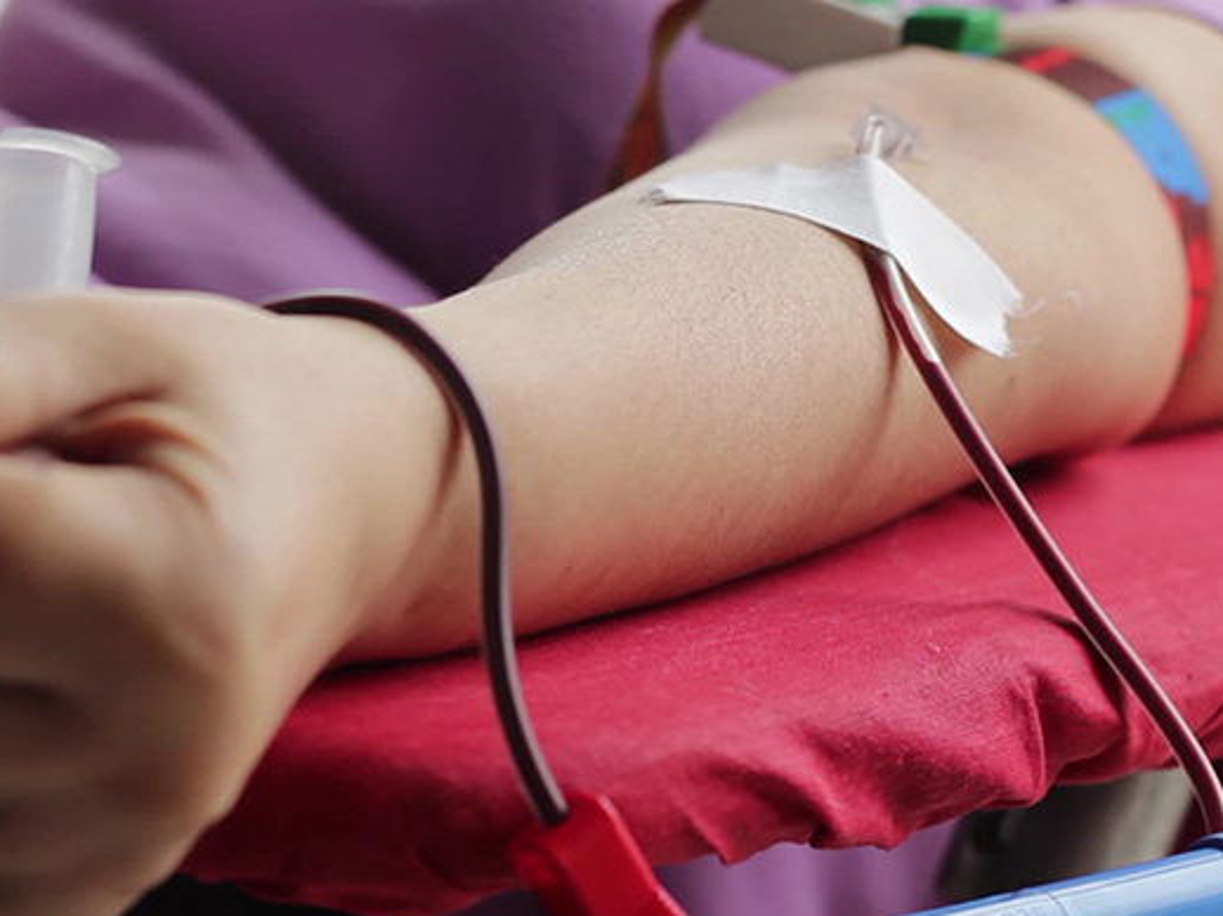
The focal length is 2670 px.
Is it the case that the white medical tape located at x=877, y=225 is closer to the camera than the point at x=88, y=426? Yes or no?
No.

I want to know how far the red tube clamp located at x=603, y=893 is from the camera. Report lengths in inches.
14.7 inches.

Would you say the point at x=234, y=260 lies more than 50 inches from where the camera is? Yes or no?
No.

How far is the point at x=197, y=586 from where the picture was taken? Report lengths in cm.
34.7 centimetres.

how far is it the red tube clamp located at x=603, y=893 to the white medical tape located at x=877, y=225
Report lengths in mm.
174 millimetres.

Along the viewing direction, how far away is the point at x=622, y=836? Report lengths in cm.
37.3 centimetres.

